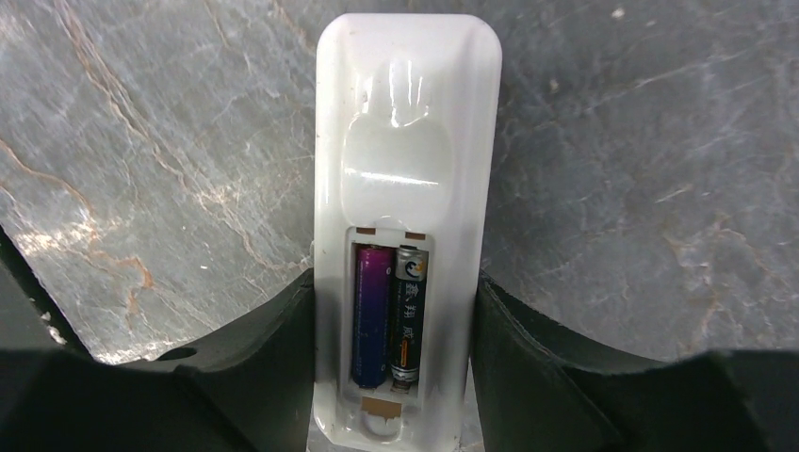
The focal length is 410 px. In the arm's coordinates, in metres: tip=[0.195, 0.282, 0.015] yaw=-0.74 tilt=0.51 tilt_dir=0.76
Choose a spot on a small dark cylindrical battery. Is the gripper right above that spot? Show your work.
Small dark cylindrical battery: at (375, 258)
Spot straight below the gripper: (393, 274)
Offset right in the picture ~ -0.005 m
Offset up in the picture ~ 0.021 m
Picture right, in the arm's axes = (cos(yaw), sin(yaw)) = (cos(-0.74), sin(-0.74)) = (0.738, -0.674)
Picture up, in the arm's axes = (-sin(yaw), cos(yaw)) = (0.674, 0.738)
Move = offset right * picture right + offset up * picture up = -0.005 * (0.738, -0.674) + 0.021 * (0.674, 0.738) = (0.010, 0.019) m
New position = tip + move = (0.195, 0.282) + (0.010, 0.019) = (0.205, 0.301) m
Length of the move = sqrt(0.010**2 + 0.019**2) = 0.021 m
Lined up (within 0.02 m)? 0.021 >= 0.02, so no
